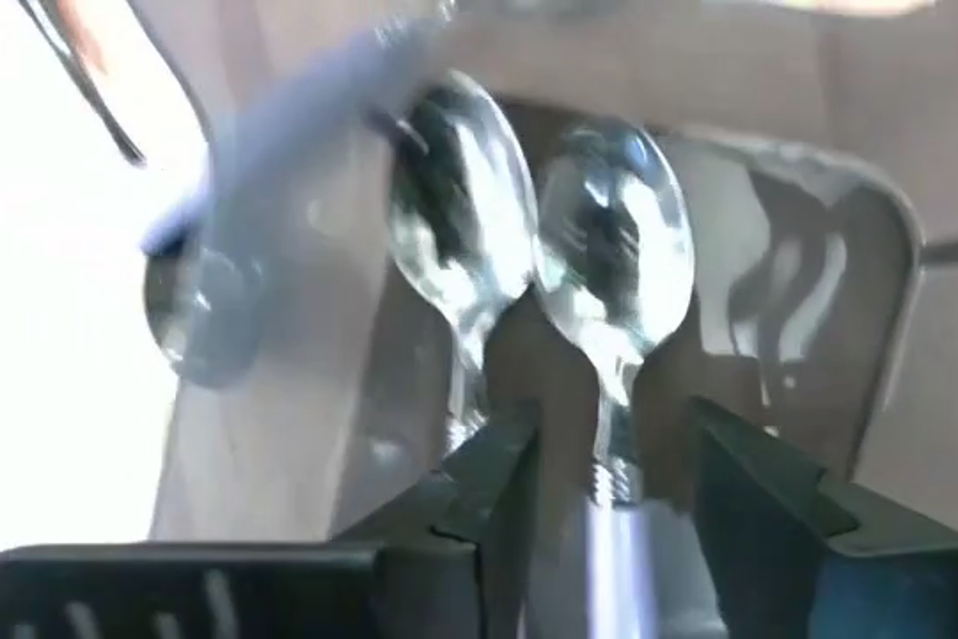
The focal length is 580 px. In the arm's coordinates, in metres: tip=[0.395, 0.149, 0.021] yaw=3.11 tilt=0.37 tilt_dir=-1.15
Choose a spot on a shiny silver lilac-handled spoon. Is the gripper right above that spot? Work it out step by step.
Shiny silver lilac-handled spoon: at (612, 286)
Where the gripper would land: (616, 421)
Error right in the image ~ 0.000 m
Error up in the image ~ 0.026 m
Image right, in the arm's axes = (cos(yaw), sin(yaw)) = (cos(3.11), sin(3.11)) = (-1.000, 0.032)
Image up, in the arm's axes = (-sin(yaw), cos(yaw)) = (-0.032, -1.000)
Move = error right * image right + error up * image up = 0.000 * (-1.000, 0.032) + 0.026 * (-0.032, -1.000) = (-0.001, -0.026) m
Target = tip + move = (0.395, 0.149) + (-0.001, -0.026) = (0.394, 0.123) m
Length of the move = sqrt((-0.001)**2 + (-0.026)**2) = 0.026 m
Lined up (within 0.02 m)? 0.026 >= 0.02, so no
